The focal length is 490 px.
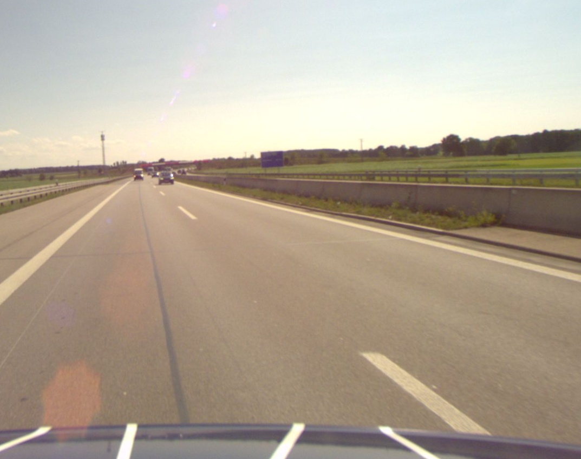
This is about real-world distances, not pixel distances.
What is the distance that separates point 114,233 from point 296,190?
1408cm

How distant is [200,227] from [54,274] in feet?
23.2

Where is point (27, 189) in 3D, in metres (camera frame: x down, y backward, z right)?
(-2.10, -25.69, -15.03)

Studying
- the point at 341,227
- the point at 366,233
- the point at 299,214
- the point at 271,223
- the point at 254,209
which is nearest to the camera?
the point at 366,233

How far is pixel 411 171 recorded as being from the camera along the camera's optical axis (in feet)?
140

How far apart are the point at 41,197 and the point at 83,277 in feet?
87.1

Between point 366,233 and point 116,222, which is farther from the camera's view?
point 116,222

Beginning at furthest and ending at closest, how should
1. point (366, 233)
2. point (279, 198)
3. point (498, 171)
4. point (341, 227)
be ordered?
point (498, 171) → point (279, 198) → point (341, 227) → point (366, 233)

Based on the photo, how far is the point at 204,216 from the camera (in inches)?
697

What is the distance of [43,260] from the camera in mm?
8823

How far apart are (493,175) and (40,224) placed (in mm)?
27503

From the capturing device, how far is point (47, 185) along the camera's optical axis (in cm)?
3132

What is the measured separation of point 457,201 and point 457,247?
10.8 ft

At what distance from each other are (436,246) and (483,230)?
5.13ft

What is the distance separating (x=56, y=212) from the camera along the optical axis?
19.5m

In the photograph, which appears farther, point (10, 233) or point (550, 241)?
point (10, 233)

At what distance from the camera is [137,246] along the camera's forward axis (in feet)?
35.0

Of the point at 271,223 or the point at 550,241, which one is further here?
the point at 271,223

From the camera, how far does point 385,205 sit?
56.8 ft

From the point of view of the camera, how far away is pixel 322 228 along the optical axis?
14055mm

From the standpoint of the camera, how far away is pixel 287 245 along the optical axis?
11066mm

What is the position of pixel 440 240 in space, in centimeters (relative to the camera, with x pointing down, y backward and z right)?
(17, -1195, 288)

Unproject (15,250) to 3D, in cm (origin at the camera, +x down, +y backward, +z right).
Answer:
(55, -974, -594)
